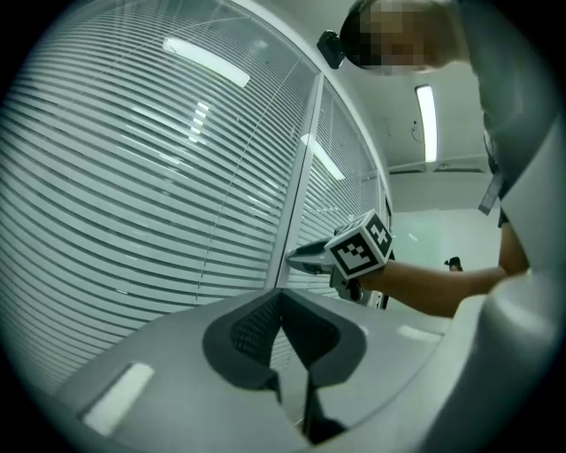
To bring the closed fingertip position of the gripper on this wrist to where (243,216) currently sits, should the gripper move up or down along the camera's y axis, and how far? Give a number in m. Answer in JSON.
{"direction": "up", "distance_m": 0.074}

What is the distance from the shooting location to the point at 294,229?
343 millimetres

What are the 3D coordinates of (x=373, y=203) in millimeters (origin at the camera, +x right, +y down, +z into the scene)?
(853, -213, 1114)

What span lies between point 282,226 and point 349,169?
0.665m

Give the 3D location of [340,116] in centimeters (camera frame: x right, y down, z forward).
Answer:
(41.7, -79.3, 76.3)

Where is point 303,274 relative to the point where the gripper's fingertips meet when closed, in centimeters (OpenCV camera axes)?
(5.8, 10.5, 30.1)

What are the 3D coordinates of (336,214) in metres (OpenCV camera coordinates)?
(0.238, -0.049, 0.572)

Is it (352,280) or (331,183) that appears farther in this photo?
(331,183)

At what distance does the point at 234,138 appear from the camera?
268 mm

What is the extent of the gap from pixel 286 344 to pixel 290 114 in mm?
801

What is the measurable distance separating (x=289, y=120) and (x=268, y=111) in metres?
0.091

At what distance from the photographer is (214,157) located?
24.0 cm

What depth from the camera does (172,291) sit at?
0.179 meters

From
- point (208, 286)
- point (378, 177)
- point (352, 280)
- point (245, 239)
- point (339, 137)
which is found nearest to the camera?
point (352, 280)

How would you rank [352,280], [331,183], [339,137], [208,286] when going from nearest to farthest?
[352,280], [208,286], [331,183], [339,137]

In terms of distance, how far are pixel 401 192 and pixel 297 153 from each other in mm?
3659

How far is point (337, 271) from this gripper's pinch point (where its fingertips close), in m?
0.116

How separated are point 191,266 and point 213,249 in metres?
0.052

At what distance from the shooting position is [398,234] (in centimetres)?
243.9

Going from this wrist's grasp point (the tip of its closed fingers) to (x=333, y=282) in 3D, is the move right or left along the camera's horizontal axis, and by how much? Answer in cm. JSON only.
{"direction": "right", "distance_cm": 7.5}

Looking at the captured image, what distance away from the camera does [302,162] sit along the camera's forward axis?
39.0 cm

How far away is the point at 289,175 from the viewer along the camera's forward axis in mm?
383

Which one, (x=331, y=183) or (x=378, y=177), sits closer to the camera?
(x=331, y=183)

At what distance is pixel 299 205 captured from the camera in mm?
362

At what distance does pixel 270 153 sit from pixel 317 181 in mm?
225

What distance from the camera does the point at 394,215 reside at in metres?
2.588

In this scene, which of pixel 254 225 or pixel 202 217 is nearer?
pixel 202 217
